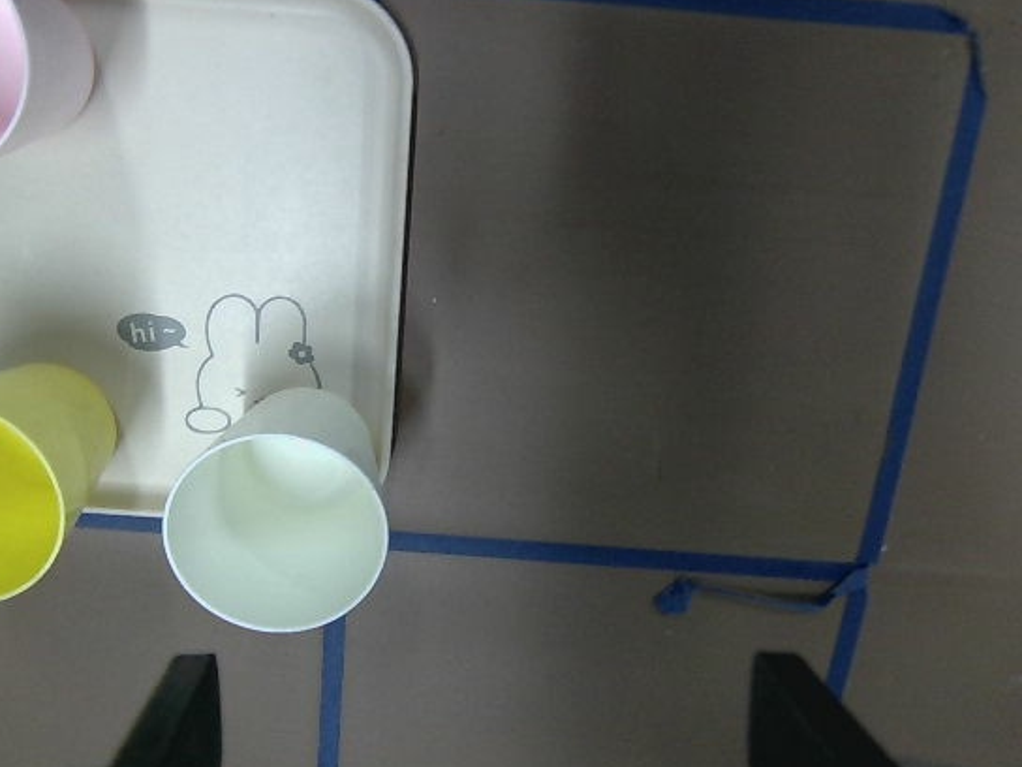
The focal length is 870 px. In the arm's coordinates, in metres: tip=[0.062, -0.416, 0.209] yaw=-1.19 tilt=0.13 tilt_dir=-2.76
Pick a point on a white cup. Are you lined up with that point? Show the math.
White cup: at (277, 519)
Where the gripper would land: (457, 372)
Offset right in the picture ≈ -0.077 m
Offset up in the picture ≈ -0.058 m
Picture right, in the arm's axes = (cos(yaw), sin(yaw)) = (cos(-1.19), sin(-1.19)) = (0.372, -0.928)
Picture up, in the arm's axes = (-sin(yaw), cos(yaw)) = (0.928, 0.372)
Move = offset right · picture right + offset up · picture up = -0.077 · (0.372, -0.928) + (-0.058) · (0.928, 0.372) = (-0.082, 0.050) m
Goal = tip + move = (0.062, -0.416) + (-0.082, 0.050) = (-0.020, -0.366) m
Length of the move = √((-0.082)² + 0.050²) = 0.096 m
Lined up (within 0.02 m)? 0.096 ≥ 0.02, so no
